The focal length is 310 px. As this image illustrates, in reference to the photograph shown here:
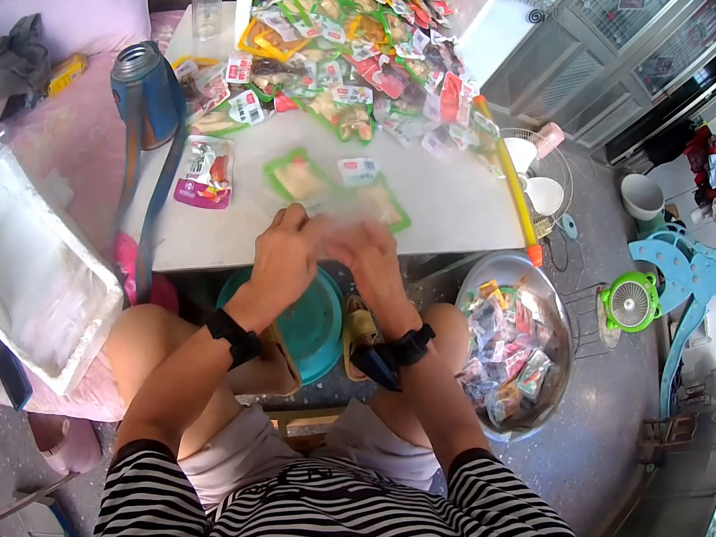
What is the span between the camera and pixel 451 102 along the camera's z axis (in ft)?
1.90

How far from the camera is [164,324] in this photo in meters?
0.32

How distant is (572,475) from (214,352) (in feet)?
6.28

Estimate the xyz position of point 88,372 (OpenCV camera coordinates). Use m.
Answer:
(-0.409, 0.164, 0.313)

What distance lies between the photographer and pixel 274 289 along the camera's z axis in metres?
0.32

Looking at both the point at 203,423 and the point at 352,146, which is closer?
the point at 203,423

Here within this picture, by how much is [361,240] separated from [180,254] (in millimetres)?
249

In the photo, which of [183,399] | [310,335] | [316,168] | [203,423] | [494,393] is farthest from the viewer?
[494,393]

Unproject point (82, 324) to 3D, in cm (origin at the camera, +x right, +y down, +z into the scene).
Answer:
(-37.7, 8.0, 28.8)

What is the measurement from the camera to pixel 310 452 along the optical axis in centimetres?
48.4

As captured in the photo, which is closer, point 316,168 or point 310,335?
point 316,168

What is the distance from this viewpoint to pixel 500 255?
94.3 centimetres

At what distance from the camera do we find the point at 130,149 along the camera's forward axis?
0.34 m

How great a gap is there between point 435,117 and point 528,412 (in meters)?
1.07

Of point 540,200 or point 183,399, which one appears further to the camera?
point 540,200

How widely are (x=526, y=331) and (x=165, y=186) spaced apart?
1.23 m

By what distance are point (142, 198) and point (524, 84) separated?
167.1cm

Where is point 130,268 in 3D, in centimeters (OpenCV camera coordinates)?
(-31.1, 0.1, 33.6)

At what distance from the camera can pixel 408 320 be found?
0.36 meters

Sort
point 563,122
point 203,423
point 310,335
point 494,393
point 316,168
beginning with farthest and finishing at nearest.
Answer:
1. point 563,122
2. point 494,393
3. point 310,335
4. point 316,168
5. point 203,423

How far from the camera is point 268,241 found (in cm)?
32.8

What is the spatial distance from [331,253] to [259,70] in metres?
0.34

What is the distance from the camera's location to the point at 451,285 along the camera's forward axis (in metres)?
1.05
